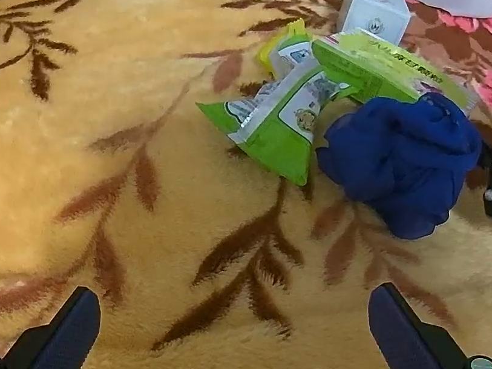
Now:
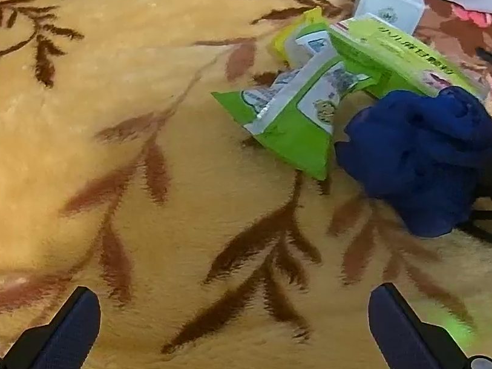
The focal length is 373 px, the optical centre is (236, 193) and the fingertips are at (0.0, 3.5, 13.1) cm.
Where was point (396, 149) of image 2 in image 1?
[374, 154]
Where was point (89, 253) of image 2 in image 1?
[83, 257]
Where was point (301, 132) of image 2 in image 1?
[282, 140]
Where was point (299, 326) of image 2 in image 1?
[282, 324]
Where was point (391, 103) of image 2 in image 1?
[371, 110]
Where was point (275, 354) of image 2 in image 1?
[259, 351]
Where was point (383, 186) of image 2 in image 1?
[363, 190]
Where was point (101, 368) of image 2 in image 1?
[96, 364]
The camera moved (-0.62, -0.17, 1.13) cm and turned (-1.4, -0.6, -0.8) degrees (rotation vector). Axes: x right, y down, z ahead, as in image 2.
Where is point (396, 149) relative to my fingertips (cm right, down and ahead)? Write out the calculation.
Match in image 1: (374, 154)
Lens distortion: too large to triangulate
Depth ≈ 19.2 cm
Right of the camera ≈ 8.9 cm
Down from the camera ≈ -2.4 cm
From the fingertips = (right, down, depth) - fingertips = (8.9, -2.4, 19.2) - (0.0, 3.5, 13.1) = (8.9, -5.9, 6.1) cm
Is that point where the fingertips would close? no
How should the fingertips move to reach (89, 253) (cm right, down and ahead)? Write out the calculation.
Match in image 1: (83, 257)
Lens distortion: too large to triangulate
Depth ≈ 18.8 cm
Right of the camera ≈ -7.9 cm
Down from the camera ≈ 3.2 cm
From the fingertips = (right, down, depth) - fingertips = (-7.9, 3.2, 18.8) - (0.0, 3.5, 13.1) = (-7.9, -0.3, 5.7) cm
Is that point where the fingertips would close? no
